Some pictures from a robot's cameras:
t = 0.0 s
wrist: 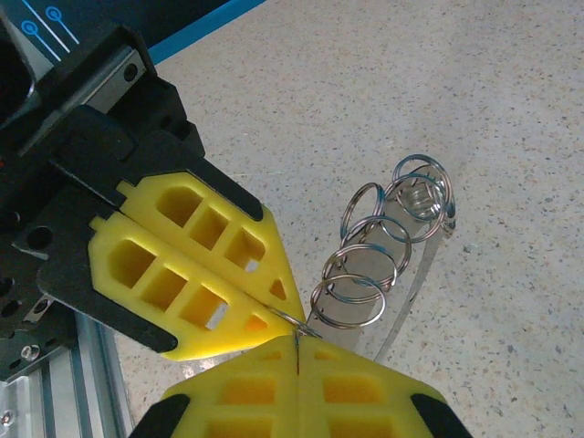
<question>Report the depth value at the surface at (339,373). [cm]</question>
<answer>around 7 cm</answer>
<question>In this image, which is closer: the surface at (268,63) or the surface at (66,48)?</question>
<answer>the surface at (268,63)</answer>
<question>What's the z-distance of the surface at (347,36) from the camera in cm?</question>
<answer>around 43 cm</answer>
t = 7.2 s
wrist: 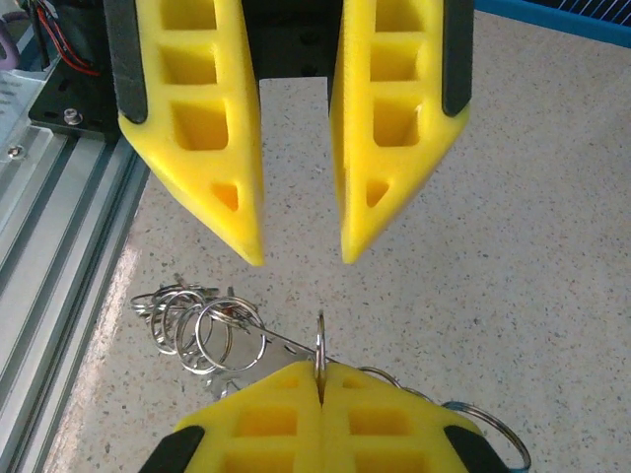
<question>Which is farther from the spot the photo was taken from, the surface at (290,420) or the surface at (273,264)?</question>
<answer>the surface at (273,264)</answer>
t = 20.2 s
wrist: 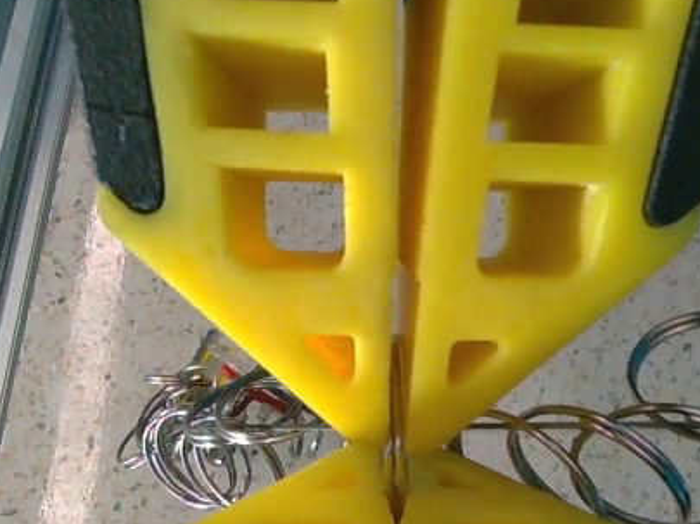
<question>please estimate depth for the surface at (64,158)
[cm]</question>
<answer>around 28 cm</answer>
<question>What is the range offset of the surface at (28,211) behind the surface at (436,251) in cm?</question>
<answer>around 21 cm</answer>
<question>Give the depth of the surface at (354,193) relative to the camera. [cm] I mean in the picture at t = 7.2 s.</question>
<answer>around 8 cm</answer>
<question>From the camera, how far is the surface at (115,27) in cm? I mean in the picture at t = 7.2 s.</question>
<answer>around 8 cm</answer>
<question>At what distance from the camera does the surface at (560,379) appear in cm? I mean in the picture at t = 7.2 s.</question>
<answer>around 30 cm</answer>
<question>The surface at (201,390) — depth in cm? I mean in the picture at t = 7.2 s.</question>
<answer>around 25 cm</answer>
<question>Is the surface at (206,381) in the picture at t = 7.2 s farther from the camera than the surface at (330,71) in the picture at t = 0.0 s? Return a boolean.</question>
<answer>false</answer>
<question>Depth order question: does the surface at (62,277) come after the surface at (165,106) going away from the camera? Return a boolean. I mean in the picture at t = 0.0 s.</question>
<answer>false</answer>
